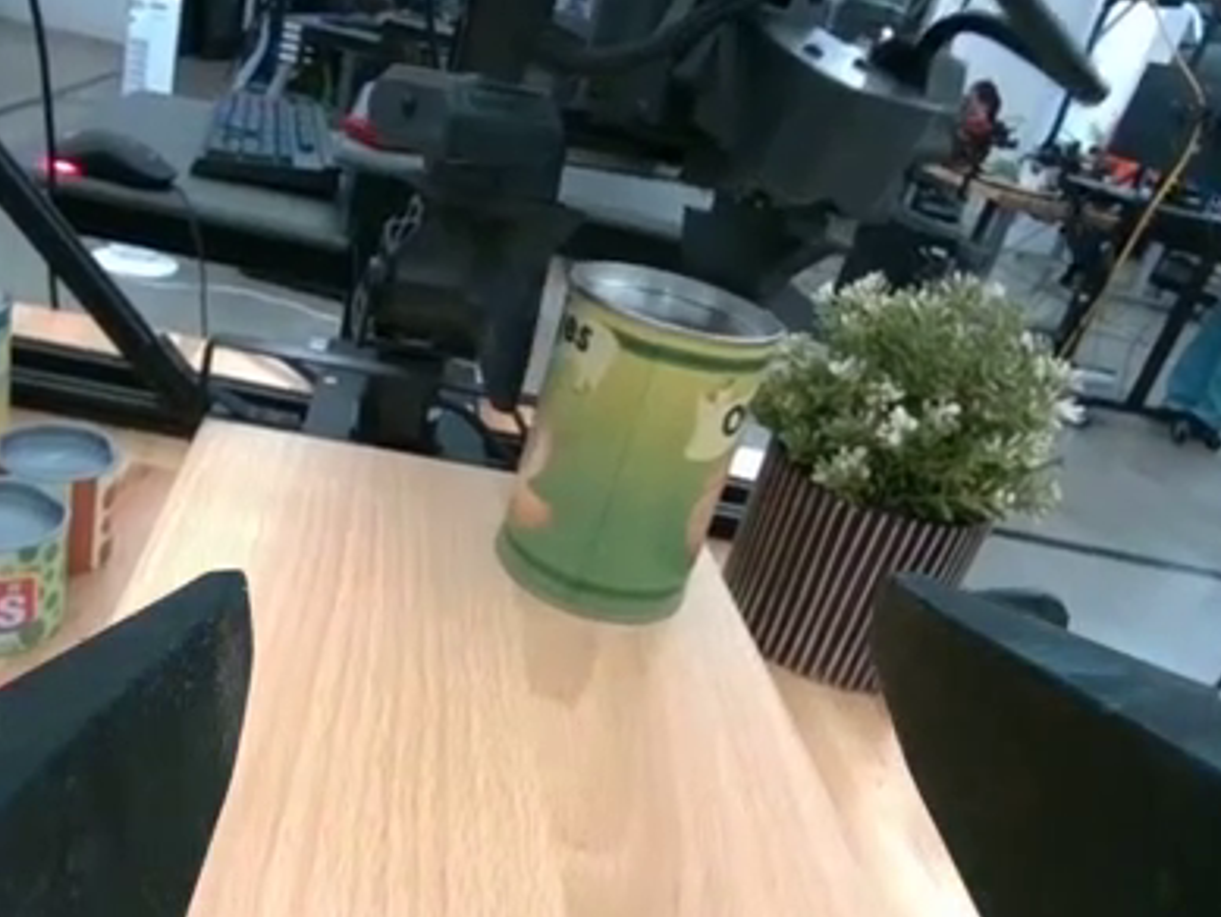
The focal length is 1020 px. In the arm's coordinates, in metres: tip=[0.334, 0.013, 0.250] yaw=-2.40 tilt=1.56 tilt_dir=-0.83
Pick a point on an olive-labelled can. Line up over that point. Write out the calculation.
Olive-labelled can: at (660, 347)
Spot straight below the gripper: below the picture
Error right in the picture ≈ 0.047 m
Error up in the picture ≈ 0.192 m
Picture right, in the arm's axes = (cos(yaw), sin(yaw)) = (cos(-2.40), sin(-2.40)) = (-0.737, -0.675)
Picture up, in the arm's axes = (-sin(yaw), cos(yaw)) = (0.675, -0.737)
Move = error right × picture right + error up × picture up = 0.047 × (-0.737, -0.675) + 0.192 × (0.675, -0.737) = (0.095, -0.173) m
New position = tip + move = (0.334, 0.013) + (0.095, -0.173) = (0.429, -0.160) m
Distance to move = √(0.095² + (-0.173)²) = 0.197 m
Lined up before the move (within 0.02 m)? 0.197 ≥ 0.02, so no
